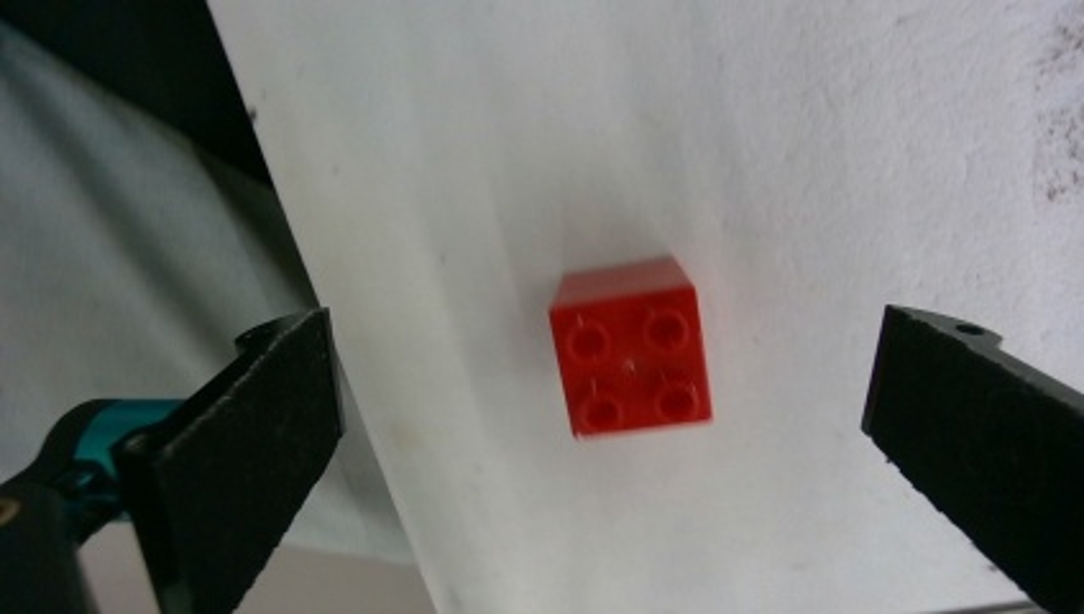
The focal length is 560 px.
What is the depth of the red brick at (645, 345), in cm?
11.4
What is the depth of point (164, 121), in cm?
24.5
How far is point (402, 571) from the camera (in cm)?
27.6
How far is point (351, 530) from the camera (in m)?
0.27
